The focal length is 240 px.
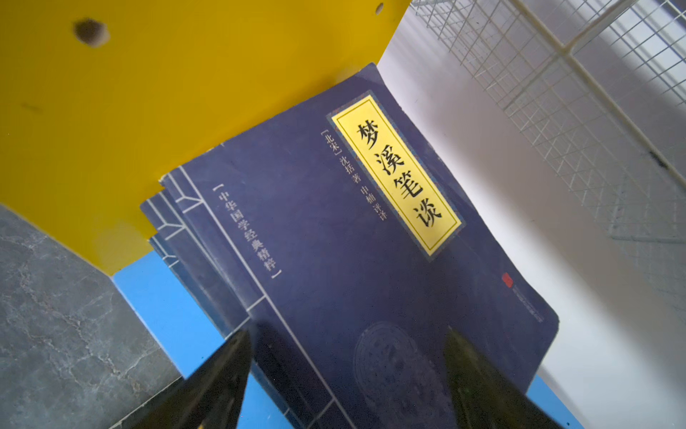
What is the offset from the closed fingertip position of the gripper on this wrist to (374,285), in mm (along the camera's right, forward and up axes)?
(15, 27, 14)

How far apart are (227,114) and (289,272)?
0.073 metres

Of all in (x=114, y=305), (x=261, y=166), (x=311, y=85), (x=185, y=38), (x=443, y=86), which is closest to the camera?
(x=185, y=38)

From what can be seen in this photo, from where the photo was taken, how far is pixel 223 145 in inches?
4.59

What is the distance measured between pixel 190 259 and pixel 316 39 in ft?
0.361

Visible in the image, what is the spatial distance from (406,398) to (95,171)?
15.0 cm

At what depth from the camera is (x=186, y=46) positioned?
0.075 metres

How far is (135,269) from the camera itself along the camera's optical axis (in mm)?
141

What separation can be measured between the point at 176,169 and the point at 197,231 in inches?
1.12

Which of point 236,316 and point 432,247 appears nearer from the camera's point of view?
point 236,316

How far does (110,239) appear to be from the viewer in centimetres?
11.3

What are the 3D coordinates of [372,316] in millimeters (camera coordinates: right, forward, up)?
(13, 116, -50)

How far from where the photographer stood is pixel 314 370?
0.104m

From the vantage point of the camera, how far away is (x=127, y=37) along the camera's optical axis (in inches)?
2.48

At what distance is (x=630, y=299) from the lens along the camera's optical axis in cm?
29.3

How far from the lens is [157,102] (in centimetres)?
8.1

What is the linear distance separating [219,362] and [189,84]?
9.0 cm

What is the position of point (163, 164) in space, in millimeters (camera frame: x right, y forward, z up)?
(-78, 103, 17)

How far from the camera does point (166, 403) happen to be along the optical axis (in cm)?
6.4

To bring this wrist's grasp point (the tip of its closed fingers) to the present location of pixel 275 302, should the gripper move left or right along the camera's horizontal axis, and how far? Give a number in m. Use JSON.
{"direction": "left", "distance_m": 0.030}

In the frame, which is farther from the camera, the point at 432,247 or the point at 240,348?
the point at 432,247

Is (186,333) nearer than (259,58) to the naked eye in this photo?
No

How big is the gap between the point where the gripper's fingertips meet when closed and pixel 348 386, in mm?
25

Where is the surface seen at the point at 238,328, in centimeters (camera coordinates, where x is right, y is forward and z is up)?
(-4.6, 10.3, -4.9)

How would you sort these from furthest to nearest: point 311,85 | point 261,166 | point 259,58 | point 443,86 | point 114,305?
point 443,86 → point 114,305 → point 311,85 → point 261,166 → point 259,58

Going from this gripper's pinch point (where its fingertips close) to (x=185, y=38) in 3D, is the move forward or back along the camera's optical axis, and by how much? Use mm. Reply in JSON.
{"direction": "back", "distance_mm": 21}

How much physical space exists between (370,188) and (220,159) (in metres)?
0.077
